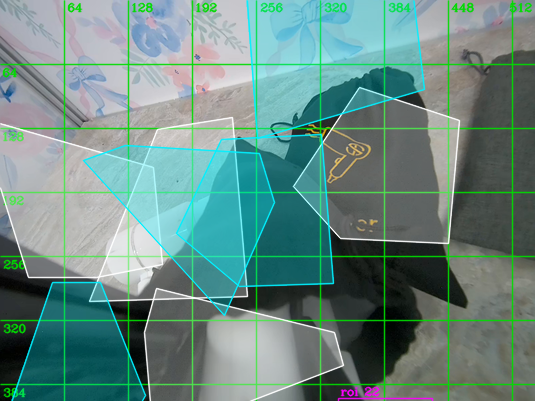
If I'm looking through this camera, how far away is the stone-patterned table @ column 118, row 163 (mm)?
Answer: 499 millimetres
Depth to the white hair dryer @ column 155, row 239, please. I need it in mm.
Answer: 219 millimetres
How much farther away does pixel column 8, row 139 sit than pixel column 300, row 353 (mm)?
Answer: 440 millimetres
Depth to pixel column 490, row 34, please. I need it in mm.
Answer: 375 millimetres
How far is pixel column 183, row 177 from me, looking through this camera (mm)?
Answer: 417 millimetres
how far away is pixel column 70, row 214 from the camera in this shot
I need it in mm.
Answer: 451 millimetres
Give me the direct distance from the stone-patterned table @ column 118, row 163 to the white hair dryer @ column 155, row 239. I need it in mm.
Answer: 380 millimetres
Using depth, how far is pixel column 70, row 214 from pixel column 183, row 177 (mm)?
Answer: 265 millimetres
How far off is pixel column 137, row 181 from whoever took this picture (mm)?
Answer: 447 millimetres
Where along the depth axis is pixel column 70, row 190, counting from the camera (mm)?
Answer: 496 millimetres
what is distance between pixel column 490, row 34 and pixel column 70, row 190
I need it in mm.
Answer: 844 millimetres
